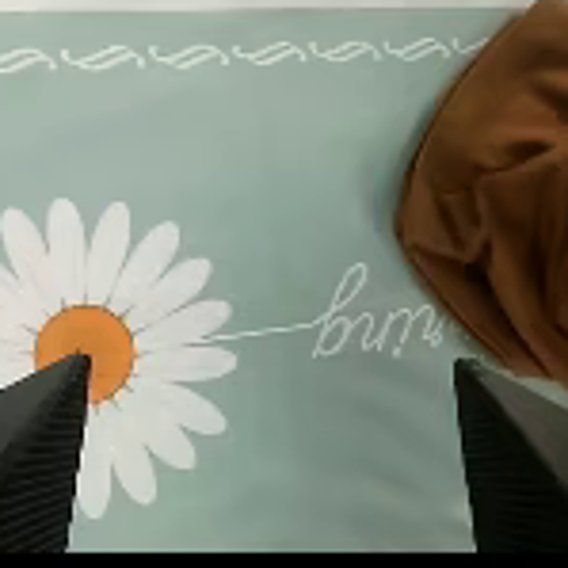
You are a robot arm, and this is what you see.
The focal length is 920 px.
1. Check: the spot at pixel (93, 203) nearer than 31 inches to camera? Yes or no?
Yes.
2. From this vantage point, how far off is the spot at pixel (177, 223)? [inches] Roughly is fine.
The depth is 14 inches.
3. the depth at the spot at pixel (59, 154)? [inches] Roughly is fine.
It's about 14 inches away.
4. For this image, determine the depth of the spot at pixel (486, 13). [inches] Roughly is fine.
The spot at pixel (486, 13) sits about 16 inches away.
